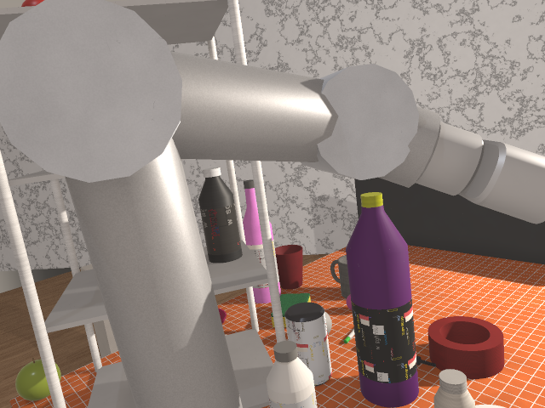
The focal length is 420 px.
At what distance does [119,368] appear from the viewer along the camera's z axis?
81.1 centimetres

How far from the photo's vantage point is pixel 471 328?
727 millimetres

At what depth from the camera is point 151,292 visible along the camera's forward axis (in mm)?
235

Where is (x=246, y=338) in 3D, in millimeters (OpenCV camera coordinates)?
(-53, 275, 858)

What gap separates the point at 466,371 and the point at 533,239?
1.790 ft

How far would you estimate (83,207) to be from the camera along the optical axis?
0.757 ft

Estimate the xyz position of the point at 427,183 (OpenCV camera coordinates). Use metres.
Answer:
(0.129, -0.017, 0.349)

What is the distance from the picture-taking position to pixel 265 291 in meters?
1.02

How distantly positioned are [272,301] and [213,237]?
0.16m

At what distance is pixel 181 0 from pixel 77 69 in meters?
0.39

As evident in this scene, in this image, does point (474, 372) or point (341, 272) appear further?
point (341, 272)

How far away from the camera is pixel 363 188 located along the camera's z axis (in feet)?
4.57

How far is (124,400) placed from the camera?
0.71 meters

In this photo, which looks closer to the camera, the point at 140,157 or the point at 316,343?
the point at 140,157

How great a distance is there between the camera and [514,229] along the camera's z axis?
1067mm

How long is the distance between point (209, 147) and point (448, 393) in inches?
16.51

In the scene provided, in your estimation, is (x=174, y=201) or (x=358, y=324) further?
(x=358, y=324)
